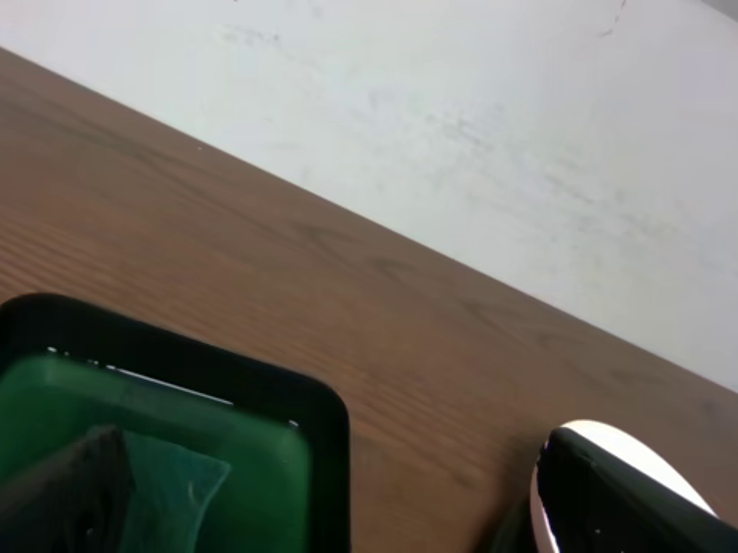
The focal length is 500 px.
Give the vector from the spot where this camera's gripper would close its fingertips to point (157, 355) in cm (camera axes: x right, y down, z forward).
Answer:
(-10.9, 0.9, 17.1)

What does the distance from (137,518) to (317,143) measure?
42.7 centimetres

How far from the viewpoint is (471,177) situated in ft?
1.841

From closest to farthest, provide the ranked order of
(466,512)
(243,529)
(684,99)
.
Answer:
(243,529) → (466,512) → (684,99)

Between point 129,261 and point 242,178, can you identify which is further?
point 242,178

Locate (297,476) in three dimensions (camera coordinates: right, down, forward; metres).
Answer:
(-0.040, 0.110, 0.272)

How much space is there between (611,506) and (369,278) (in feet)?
1.361

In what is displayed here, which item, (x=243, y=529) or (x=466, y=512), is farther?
(x=466, y=512)

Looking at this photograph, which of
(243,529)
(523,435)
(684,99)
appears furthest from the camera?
(684,99)

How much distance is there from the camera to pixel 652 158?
55.1 cm

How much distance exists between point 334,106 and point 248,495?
399 millimetres

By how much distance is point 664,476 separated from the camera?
14.66 inches

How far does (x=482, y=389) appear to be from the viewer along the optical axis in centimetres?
43.0

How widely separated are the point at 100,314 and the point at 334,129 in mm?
352

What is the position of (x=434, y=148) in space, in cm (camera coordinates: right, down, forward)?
(7.0, -13.9, 54.5)

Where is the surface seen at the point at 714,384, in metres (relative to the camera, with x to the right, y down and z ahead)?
(0.462, 0.146, 0.696)

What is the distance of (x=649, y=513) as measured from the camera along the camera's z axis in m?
0.068

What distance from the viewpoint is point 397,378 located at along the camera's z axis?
0.387m

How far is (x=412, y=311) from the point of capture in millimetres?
477

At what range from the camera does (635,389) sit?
56.8 centimetres

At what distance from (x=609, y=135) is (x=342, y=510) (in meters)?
0.477

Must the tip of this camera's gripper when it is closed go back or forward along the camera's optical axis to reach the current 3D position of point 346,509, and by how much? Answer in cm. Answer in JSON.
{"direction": "forward", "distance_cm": 14.3}

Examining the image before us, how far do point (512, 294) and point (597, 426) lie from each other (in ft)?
0.858

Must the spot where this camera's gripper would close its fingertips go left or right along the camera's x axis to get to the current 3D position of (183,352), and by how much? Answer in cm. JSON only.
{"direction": "left", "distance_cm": 9.4}

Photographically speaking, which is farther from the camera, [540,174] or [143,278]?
[540,174]

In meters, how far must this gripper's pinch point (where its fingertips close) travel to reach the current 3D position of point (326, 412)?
0.188

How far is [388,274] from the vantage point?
0.511 meters
